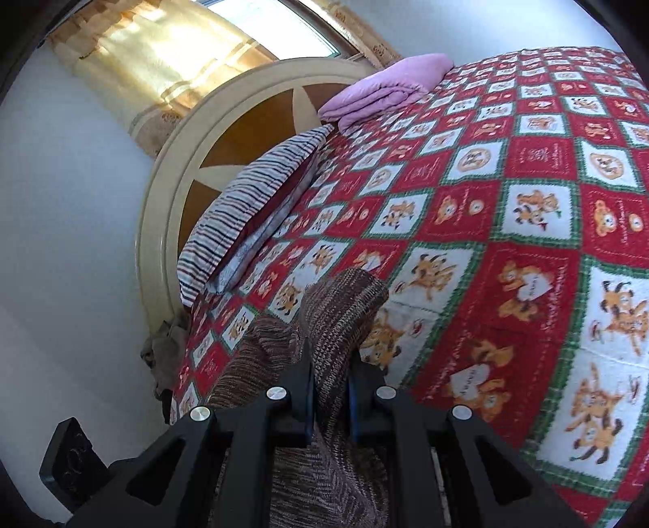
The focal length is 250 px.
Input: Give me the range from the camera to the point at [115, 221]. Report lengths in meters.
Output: Somewhere near 0.691 meters.
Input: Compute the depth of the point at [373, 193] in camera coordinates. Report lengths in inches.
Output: I'd estimate 15.8 inches.
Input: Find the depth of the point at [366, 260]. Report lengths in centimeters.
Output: Roughly 30.5 centimeters.
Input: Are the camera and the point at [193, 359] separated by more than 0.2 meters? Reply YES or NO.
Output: YES.
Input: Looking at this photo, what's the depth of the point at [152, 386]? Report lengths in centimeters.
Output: Depth: 77.2 centimeters.
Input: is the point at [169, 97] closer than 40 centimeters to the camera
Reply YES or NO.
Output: NO.
